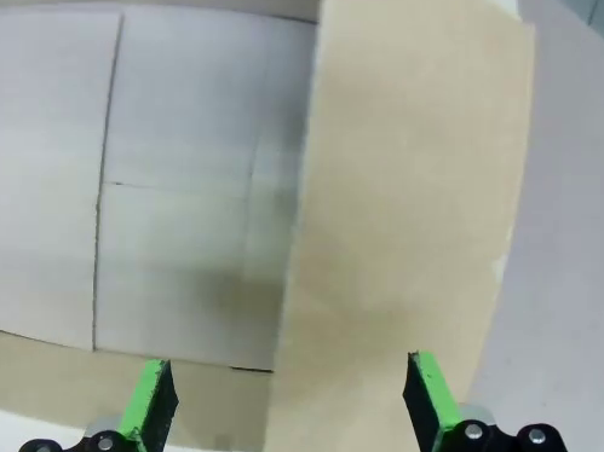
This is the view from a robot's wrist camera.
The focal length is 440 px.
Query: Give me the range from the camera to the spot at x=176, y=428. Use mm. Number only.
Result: 222
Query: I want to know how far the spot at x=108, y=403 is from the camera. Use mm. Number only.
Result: 231
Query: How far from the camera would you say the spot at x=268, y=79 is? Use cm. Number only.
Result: 26.9
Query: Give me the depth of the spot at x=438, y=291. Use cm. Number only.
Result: 18.6
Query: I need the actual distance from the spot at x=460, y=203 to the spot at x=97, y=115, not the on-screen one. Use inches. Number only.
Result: 8.8
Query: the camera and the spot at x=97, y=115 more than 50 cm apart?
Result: no
